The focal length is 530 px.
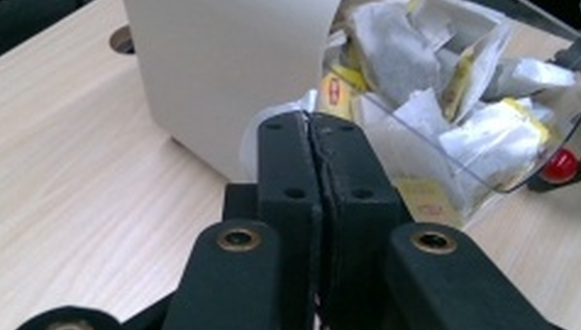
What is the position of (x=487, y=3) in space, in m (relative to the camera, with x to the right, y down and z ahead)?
(0.111, -0.092, 0.301)

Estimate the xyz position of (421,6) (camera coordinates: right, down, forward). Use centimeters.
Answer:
(7.7, -9.4, 31.4)

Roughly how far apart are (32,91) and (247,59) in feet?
0.918

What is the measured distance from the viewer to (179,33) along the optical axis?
0.300 m

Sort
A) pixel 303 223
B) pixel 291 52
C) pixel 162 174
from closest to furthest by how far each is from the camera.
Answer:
1. pixel 303 223
2. pixel 291 52
3. pixel 162 174

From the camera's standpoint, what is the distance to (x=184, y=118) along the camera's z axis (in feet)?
1.202

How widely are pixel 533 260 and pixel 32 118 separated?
0.400 meters

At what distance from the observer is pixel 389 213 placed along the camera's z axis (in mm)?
84

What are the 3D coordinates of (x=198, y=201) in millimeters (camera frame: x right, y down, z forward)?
(-68, 26, 388)

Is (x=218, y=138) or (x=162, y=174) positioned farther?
(x=162, y=174)

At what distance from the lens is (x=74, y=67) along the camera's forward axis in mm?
479

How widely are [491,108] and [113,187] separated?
0.269 meters

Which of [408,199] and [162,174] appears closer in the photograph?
[408,199]

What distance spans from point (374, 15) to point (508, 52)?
8.1 cm

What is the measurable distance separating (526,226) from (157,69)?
0.909ft

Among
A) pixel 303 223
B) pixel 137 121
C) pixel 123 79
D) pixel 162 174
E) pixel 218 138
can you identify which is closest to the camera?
pixel 303 223

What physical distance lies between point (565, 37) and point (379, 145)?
0.410 ft

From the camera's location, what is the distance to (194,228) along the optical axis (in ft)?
1.226

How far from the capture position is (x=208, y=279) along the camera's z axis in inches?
2.59

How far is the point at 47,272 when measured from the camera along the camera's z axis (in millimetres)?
349

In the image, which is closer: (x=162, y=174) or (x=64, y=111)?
(x=162, y=174)

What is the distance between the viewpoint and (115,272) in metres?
0.351

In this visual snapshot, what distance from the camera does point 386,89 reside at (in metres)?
0.270
